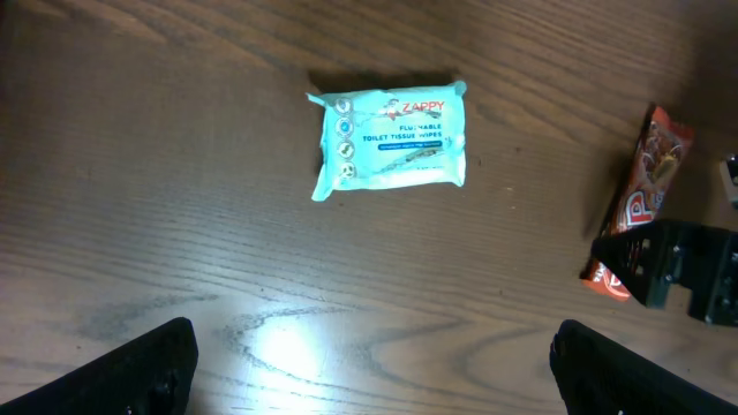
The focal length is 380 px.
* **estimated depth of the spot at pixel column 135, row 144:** 26.7cm
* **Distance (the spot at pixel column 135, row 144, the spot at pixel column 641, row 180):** 44.5cm
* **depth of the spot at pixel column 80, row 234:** 26.9cm
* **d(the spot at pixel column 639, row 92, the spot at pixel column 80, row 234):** 48.8cm
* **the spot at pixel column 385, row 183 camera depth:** 28.2cm
